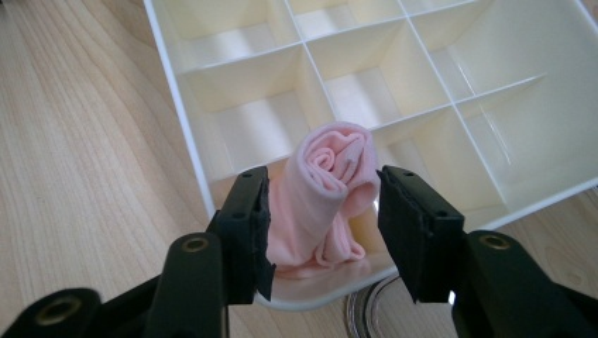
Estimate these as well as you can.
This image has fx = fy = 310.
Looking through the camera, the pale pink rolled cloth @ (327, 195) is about 4.7 in away.
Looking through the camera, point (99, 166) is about 7.2 in away.
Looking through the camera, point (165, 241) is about 6.9 in away.
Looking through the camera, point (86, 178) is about 7.1 in away.
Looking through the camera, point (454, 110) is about 6.4 in away.
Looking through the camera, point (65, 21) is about 8.1 in away.
